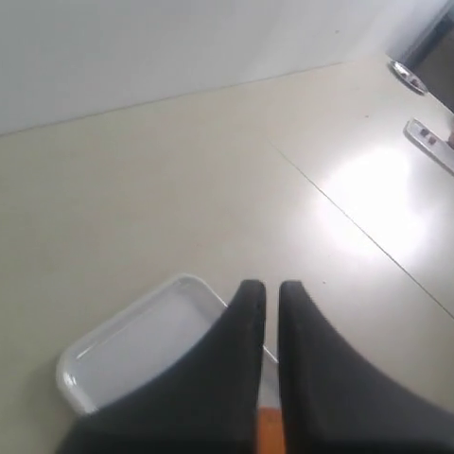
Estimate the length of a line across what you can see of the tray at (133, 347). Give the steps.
Real size ~ 18.7 cm
Edges: (62, 394), (214, 292)
Size in pixels = sqrt((214 - 62)**2 + (394 - 292)**2) = 183 px
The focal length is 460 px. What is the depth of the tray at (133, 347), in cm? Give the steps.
Depth = focal length * real size / size in pixels = 460 * 18.7 / 183 = 47.0 cm
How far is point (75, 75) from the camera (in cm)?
52.9
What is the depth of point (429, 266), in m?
0.870
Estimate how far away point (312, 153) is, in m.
0.907
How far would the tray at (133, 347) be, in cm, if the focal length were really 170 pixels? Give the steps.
Depth = focal length * real size / size in pixels = 170 * 18.7 / 183 = 17.4 cm
